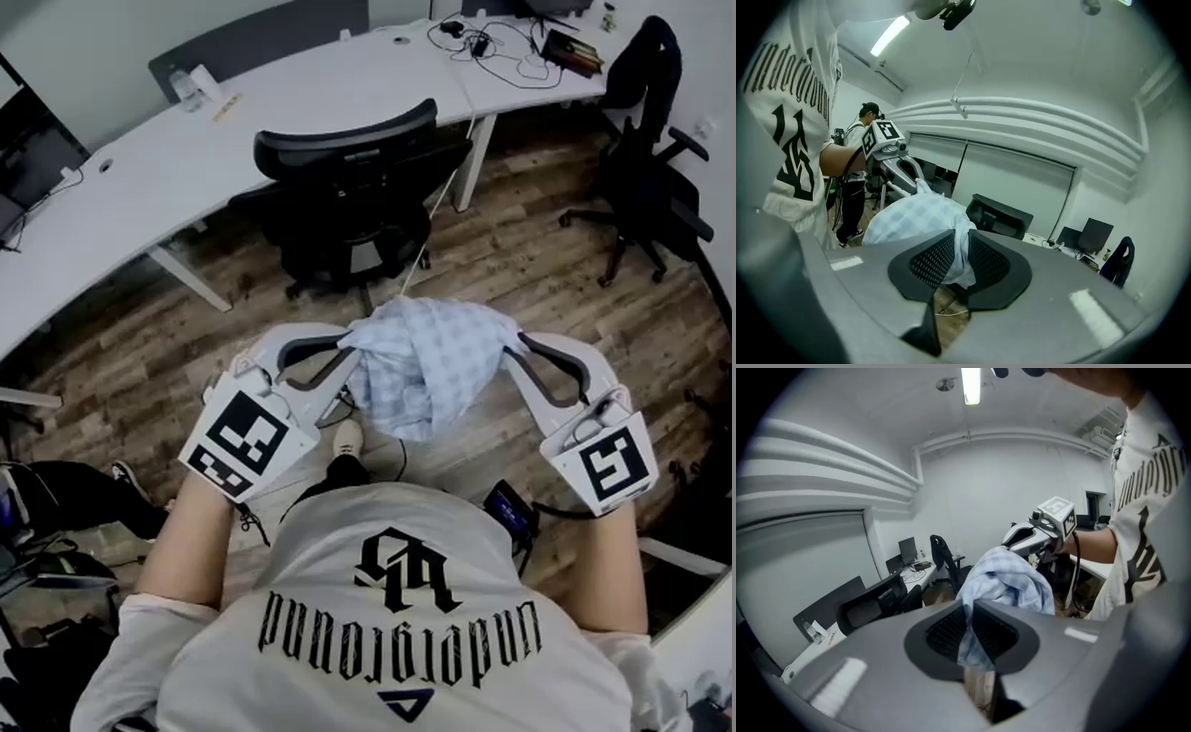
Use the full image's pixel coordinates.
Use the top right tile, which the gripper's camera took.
camera range to the spot at pixel <988, 145> - 1.67 m.
z offset the spot at pixel <904, 113> from the spot at pixel <992, 141> - 0.36 m.
estimated depth of the spot at pixel <979, 149> - 1.76 m.
distance from the spot at pixel <992, 141> to the spot at pixel <936, 159> - 1.18 m.
more distant of the spot at pixel <1054, 175> / the spot at pixel <936, 159> - The spot at pixel <936, 159>.
the spot at pixel <918, 184> depth from viewpoint - 0.21 m.
point-to-point distance the spot at pixel <1054, 175>–the spot at pixel <979, 149> - 1.21 m.
estimated 3D distance, the spot at pixel <904, 113> to the spot at pixel <918, 184> - 2.48 m.
